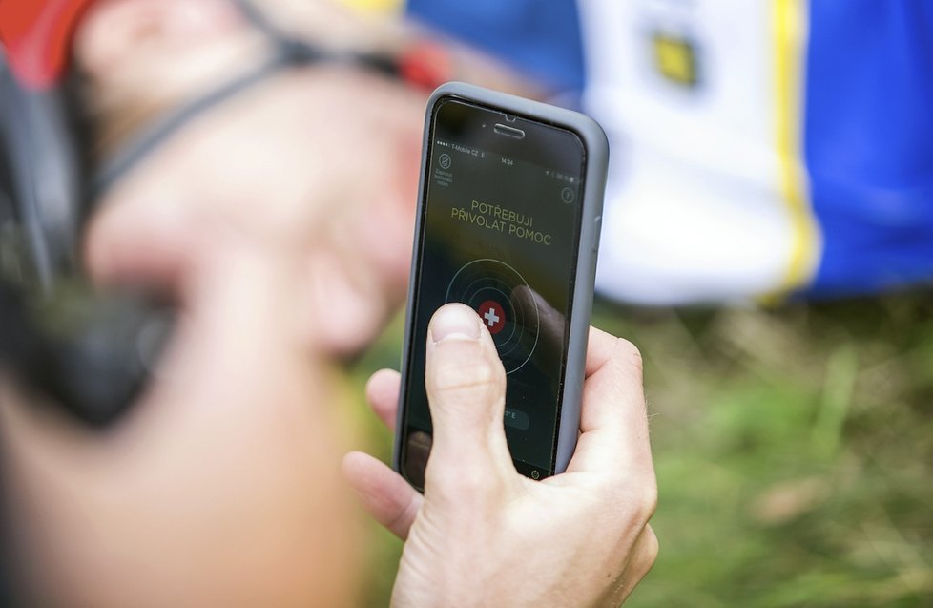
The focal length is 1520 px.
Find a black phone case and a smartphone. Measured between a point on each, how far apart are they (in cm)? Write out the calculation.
Black phone case: pixel (584, 251), depth ≈ 48.6 cm
Smartphone: pixel (506, 263), depth ≈ 50.6 cm
Gap across the image ≈ 2.5 cm
Depth gap = 50.6 − 48.6 = 2.0 cm
Straight-line distance = √(gap across the image² + depth gap²) = √(2.5² + 2.0²) = 3.2 cm
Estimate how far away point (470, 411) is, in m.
0.451
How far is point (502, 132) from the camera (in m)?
0.501
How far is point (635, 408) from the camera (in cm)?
49.2
